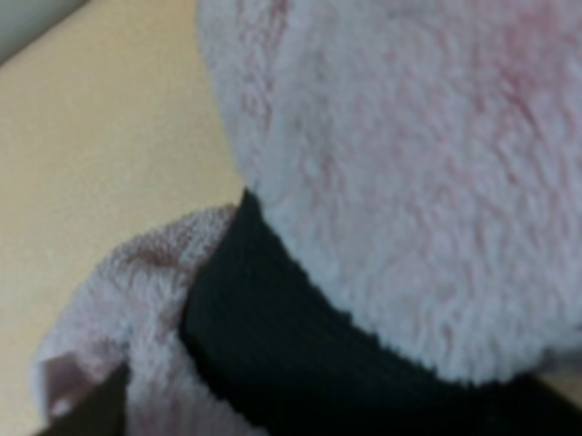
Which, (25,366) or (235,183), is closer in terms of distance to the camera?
(235,183)

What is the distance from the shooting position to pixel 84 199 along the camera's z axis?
0.175m

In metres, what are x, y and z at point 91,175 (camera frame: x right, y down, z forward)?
(-0.063, -0.013, 0.173)

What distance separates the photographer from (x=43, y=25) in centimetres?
17.3

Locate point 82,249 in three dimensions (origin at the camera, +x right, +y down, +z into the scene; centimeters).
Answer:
(-6.7, 1.0, 17.7)

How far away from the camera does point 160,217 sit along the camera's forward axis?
16.6 cm

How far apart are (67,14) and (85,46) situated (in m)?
0.012

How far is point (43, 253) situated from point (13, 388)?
4.9 cm

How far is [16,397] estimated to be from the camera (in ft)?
0.625

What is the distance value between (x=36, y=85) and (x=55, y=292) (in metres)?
0.066

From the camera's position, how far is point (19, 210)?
7.23 inches

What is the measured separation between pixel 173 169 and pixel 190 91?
0.076 ft

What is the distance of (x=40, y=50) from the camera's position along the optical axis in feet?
0.576

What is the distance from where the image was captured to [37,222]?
0.182 m

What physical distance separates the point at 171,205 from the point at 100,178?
2.6 cm

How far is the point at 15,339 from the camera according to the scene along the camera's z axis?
189 mm

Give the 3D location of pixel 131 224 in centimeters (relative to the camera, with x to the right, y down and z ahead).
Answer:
(-4.9, 0.2, 17.0)

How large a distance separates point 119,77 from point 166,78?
0.053ft

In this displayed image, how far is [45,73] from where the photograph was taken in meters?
0.176
